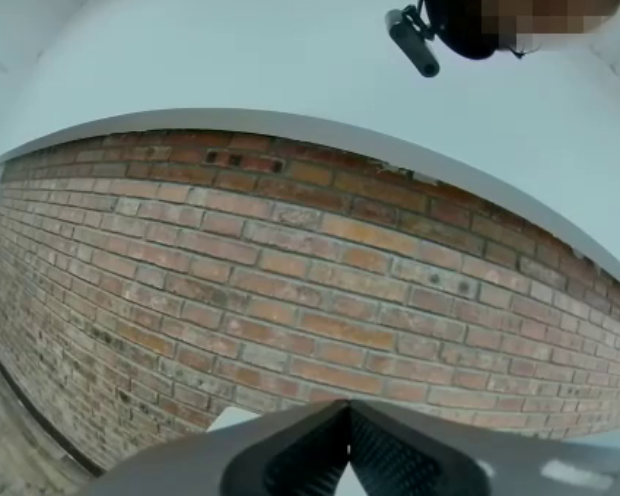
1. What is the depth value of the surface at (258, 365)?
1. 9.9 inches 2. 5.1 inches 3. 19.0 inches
3
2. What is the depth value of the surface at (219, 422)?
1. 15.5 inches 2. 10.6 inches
1
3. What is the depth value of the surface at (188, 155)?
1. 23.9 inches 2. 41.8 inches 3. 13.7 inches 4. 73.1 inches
1
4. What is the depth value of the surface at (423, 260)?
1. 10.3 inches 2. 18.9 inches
2
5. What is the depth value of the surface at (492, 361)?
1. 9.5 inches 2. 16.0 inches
2
